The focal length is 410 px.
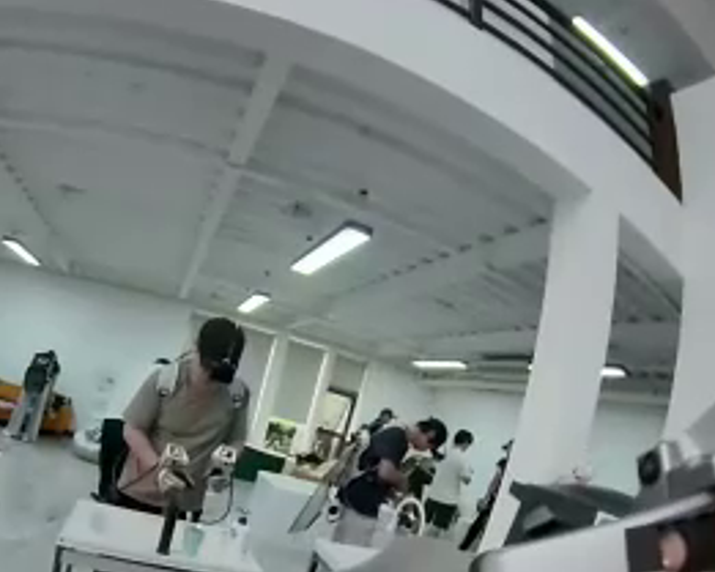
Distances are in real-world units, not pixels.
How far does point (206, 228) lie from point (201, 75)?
5.620 ft

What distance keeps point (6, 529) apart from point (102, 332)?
9.637 ft

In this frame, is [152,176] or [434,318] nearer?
[152,176]

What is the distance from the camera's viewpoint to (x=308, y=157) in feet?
9.226

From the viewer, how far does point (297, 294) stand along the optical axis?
4858 millimetres

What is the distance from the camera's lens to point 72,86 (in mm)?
2164

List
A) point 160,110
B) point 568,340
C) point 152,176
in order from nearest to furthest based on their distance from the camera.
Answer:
point 568,340
point 160,110
point 152,176

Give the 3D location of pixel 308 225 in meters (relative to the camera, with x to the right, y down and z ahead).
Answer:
(-0.415, -0.533, 3.821)

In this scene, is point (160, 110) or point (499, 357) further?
point (499, 357)

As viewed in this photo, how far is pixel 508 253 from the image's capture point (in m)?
3.286

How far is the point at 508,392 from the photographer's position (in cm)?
500.2

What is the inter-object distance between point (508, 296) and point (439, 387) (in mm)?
1664

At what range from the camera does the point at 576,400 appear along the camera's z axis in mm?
1777

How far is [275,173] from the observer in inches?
116.20

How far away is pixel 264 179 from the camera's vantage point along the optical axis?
2.848 metres

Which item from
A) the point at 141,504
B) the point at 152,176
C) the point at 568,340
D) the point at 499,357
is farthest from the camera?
the point at 499,357

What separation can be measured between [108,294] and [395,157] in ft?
12.258

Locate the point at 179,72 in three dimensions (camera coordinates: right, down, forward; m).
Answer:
(-0.847, -1.213, 2.153)

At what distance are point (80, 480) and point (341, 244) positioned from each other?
3.501 m

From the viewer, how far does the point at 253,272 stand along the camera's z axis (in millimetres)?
4770

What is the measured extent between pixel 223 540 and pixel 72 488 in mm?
2978

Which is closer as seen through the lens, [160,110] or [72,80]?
[72,80]

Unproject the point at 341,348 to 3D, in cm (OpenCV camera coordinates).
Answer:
(-17.4, 71.3, 491.2)
